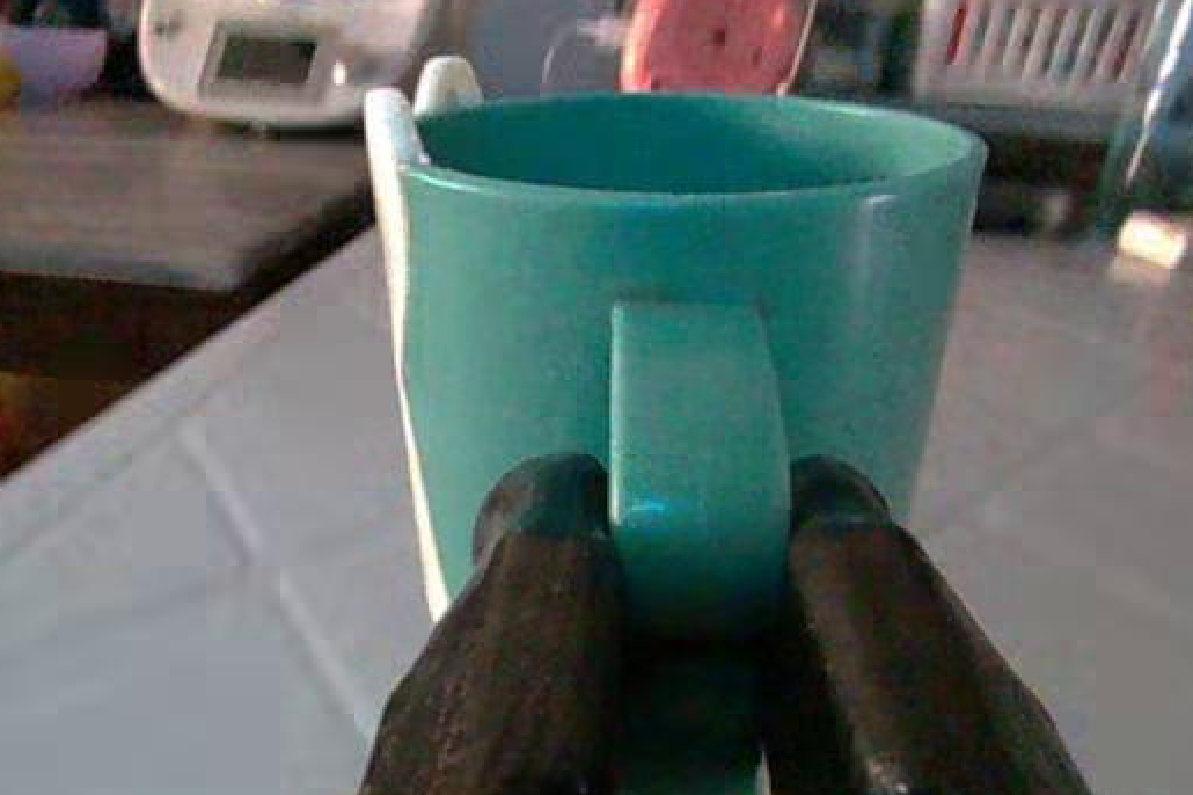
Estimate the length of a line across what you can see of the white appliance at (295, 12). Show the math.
Physical size: about 29.4 cm
Endpoints: (142, 12), (445, 12)
Size in the image = 445 - 142 = 303 px
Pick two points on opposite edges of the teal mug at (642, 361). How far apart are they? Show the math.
Physical size: about 7.5 cm
Endpoints: (394, 332), (932, 395)
Size in the image = sqrt((932 - 394)^2 + (395 - 332)^2) = 542 px
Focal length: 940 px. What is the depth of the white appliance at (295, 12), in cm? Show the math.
Depth = focal length * physical size / size in the image = 940 * 29.4 / 303 = 91.2 cm
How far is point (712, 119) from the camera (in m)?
0.182
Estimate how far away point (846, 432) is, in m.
0.119
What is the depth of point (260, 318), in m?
0.438
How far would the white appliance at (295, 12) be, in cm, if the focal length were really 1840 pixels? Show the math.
Depth = focal length * physical size / size in the image = 1840 * 29.4 / 303 = 178.5 cm
